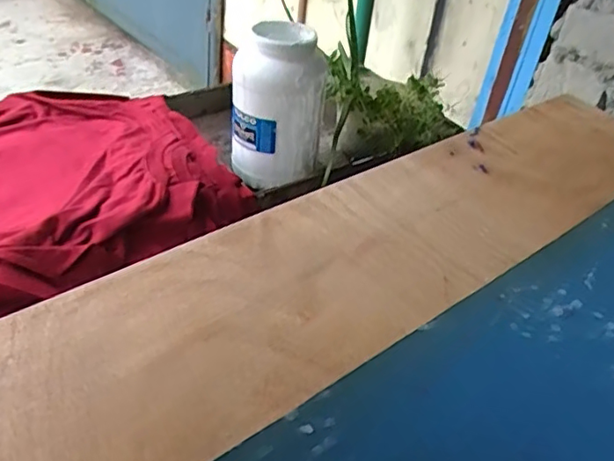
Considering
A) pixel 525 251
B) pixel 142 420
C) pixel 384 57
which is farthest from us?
pixel 384 57

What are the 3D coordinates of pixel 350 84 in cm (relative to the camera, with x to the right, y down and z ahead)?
(7.7, -25.7, 102.3)

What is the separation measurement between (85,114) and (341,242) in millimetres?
512

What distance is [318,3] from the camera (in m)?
2.00

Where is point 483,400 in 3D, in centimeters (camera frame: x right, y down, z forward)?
(17.9, 17.3, 58.7)

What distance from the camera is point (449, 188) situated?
0.89 meters

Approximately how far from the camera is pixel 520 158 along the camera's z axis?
38.49 inches

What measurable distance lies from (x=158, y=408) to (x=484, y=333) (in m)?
0.36

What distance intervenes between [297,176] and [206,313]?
0.39 metres

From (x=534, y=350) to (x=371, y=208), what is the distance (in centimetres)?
29.4

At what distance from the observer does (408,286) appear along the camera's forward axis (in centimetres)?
70.9

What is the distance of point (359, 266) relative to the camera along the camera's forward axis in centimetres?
73.1

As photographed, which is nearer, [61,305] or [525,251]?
[61,305]

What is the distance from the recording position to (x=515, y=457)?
54.5 centimetres

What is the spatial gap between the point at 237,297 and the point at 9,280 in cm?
26.9

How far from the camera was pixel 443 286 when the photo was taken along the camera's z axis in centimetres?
71.7

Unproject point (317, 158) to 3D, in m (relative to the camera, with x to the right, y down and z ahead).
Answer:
(0.020, -0.130, 1.051)

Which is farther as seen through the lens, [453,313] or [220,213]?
[220,213]

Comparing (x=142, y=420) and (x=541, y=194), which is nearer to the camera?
(x=142, y=420)

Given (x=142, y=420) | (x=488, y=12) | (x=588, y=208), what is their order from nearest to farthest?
(x=142, y=420) < (x=588, y=208) < (x=488, y=12)

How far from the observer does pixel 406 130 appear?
1.01 m

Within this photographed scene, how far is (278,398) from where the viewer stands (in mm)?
575

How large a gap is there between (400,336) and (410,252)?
0.15 m
